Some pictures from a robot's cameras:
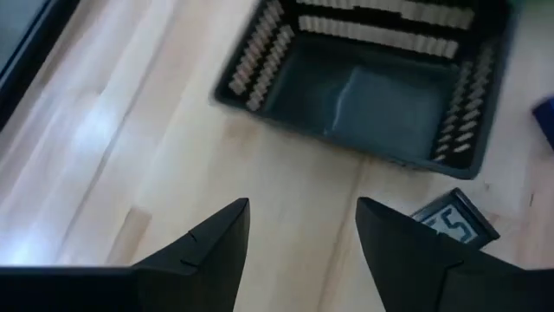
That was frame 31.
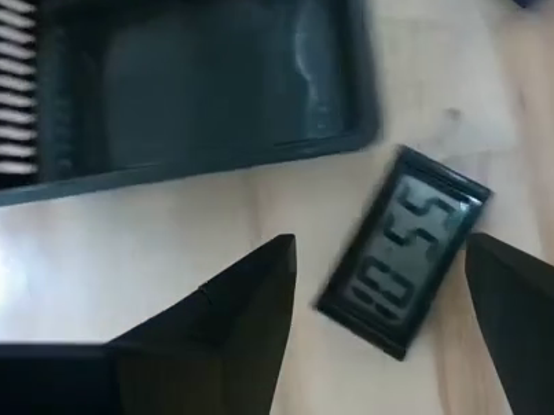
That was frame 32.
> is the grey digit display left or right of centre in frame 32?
right
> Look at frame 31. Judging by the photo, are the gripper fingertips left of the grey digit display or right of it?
left
